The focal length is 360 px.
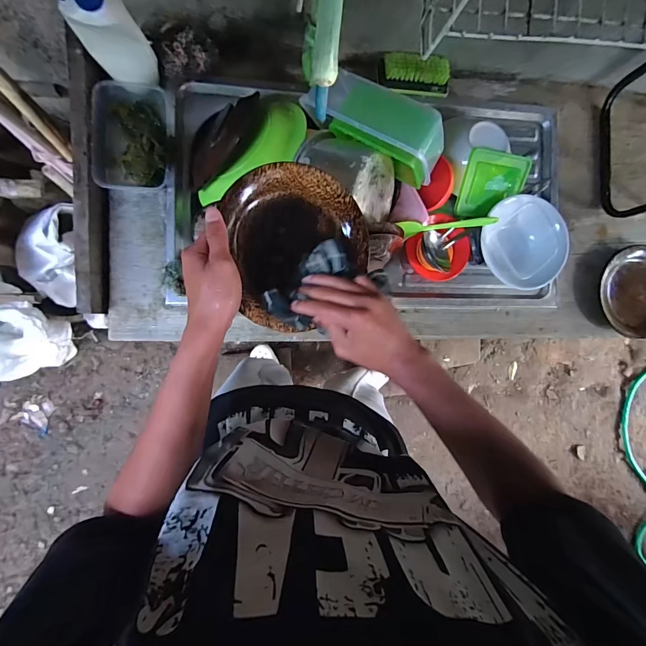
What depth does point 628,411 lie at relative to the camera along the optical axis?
1698 mm

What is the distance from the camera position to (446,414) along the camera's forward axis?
40.2 cm

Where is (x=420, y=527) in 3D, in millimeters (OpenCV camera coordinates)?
(76, 159, 283)

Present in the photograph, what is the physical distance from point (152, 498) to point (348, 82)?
60.2cm

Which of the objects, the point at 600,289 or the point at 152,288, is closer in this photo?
the point at 152,288

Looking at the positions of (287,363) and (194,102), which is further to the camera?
(287,363)

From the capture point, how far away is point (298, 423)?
412 mm

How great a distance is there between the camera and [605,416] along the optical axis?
169.6 centimetres

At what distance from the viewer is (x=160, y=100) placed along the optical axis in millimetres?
611

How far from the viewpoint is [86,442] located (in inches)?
57.02

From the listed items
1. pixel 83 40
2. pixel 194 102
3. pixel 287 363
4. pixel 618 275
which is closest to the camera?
pixel 83 40

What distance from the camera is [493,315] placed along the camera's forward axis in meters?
0.722

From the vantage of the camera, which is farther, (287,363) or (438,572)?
(287,363)

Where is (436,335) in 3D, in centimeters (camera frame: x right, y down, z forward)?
(22.2, 2.4, 71.4)

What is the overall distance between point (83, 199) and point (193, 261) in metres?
0.345

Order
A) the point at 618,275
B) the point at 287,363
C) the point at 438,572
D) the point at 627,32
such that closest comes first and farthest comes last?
the point at 438,572, the point at 627,32, the point at 618,275, the point at 287,363

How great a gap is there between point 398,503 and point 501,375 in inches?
59.93

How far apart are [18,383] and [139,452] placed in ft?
4.779

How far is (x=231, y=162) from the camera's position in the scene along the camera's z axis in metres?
0.564

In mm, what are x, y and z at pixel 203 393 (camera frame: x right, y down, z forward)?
(-128, 76, 392)

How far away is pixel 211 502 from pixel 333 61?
43.8 centimetres

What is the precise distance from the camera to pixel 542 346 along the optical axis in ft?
5.376

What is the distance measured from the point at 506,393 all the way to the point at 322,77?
5.317 ft
